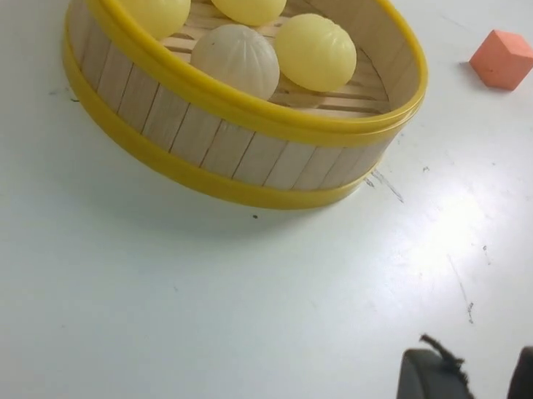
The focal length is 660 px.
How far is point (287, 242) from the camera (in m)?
0.371
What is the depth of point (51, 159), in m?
0.345
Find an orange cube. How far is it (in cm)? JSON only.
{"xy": [503, 61], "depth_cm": 57.1}
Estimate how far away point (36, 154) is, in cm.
34.3
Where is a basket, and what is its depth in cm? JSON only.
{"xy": [283, 152], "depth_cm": 35.0}
